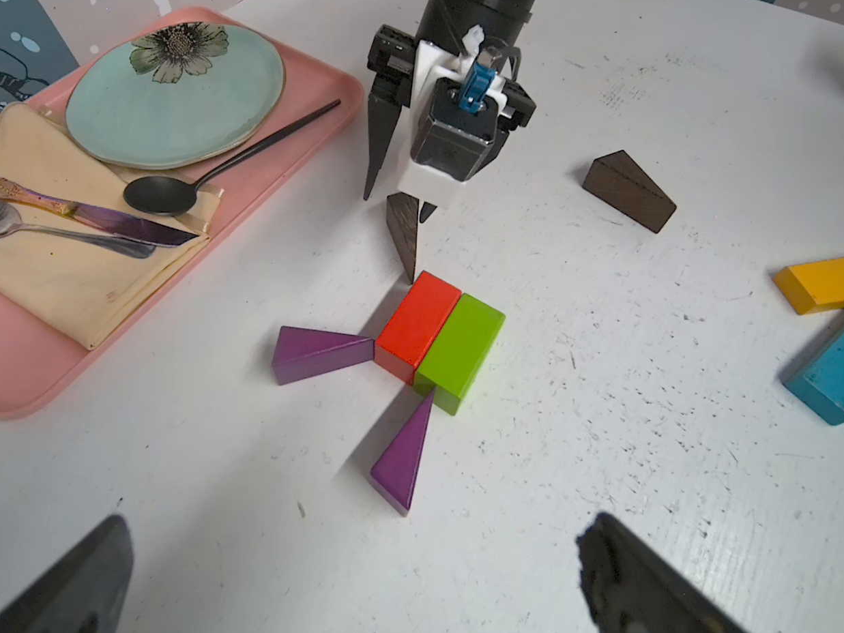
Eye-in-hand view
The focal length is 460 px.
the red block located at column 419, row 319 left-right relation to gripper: Right.
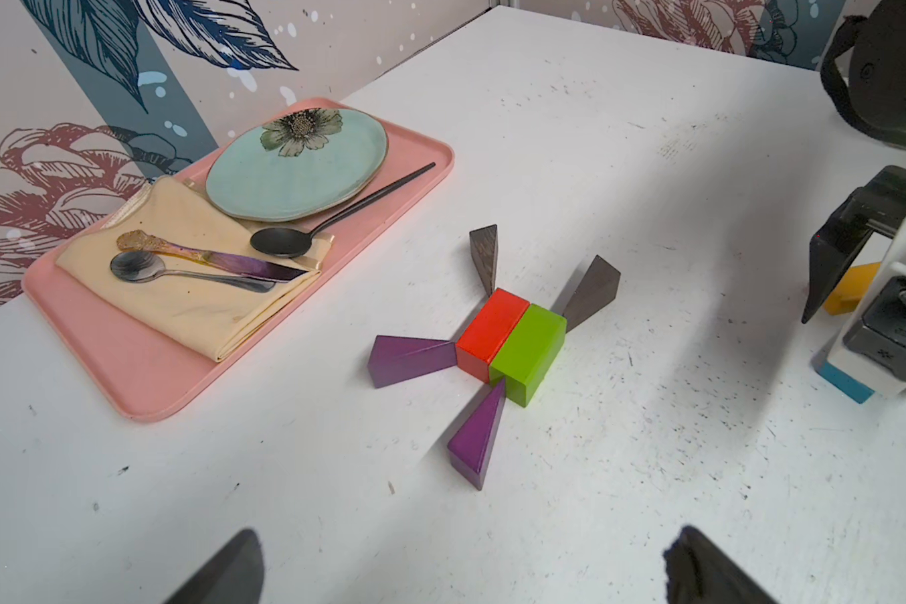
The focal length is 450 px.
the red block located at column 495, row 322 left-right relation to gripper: Right.
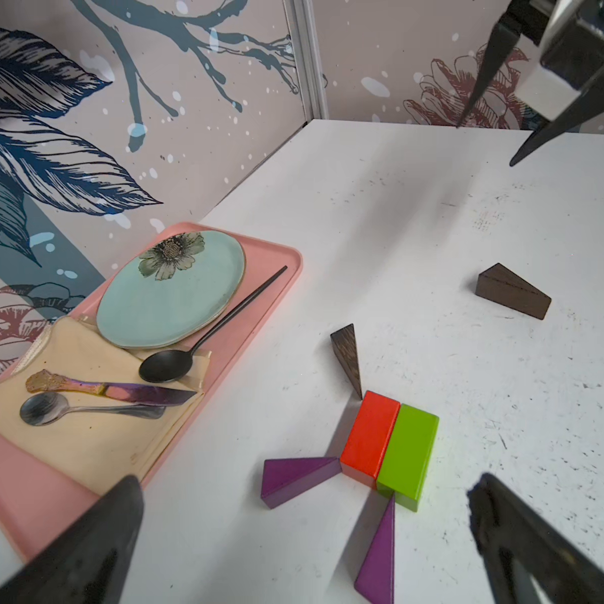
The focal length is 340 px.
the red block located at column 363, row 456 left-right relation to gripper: Right.
